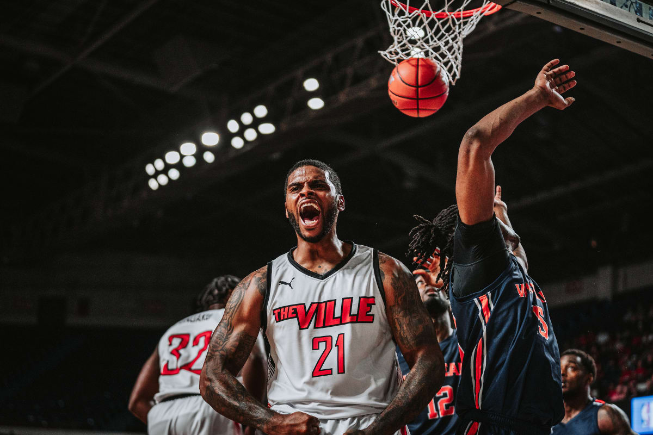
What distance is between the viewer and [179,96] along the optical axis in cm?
1186

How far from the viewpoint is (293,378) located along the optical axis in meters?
2.66

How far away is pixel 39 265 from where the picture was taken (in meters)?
18.5

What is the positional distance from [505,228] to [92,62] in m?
9.22

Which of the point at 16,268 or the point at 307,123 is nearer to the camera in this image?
the point at 307,123

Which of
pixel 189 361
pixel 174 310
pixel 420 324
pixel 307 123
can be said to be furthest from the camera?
pixel 174 310

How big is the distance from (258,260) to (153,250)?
9.47 ft

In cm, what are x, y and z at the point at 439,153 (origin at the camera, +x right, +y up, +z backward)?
(221, 125, -1409)

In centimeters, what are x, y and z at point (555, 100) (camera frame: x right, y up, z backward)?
(91, 47, -287)

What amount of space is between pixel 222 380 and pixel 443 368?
0.81 m

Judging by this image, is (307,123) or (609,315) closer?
(307,123)

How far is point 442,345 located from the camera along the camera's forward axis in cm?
378

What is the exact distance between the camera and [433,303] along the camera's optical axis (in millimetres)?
4039

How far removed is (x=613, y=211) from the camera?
15.4 m

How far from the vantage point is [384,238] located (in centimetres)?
1888

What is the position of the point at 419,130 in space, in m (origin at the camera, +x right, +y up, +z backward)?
(1.65, 1.55, -12.78)

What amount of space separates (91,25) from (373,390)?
8802mm

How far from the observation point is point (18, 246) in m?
15.2

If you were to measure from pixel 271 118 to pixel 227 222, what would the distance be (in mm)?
7811

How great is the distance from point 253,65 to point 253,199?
18.1 feet

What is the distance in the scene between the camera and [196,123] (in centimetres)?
1212

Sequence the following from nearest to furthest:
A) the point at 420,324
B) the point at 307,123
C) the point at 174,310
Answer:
1. the point at 420,324
2. the point at 307,123
3. the point at 174,310
